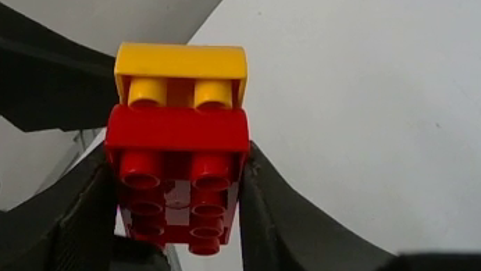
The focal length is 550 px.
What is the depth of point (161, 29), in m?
0.72
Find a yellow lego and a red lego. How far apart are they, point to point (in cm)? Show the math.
Yellow lego: pixel (180, 75), depth ≈ 12.8 cm
Red lego: pixel (177, 175), depth ≈ 12.7 cm
Offset across the image ≈ 2.3 cm
Depth offset = 12.8 − 12.7 = 0.1 cm
Total distance = √(offset across the image² + depth offset²) = √(2.3² + 0.1²) = 2.3 cm
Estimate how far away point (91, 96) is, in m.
0.18
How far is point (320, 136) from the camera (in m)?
0.48
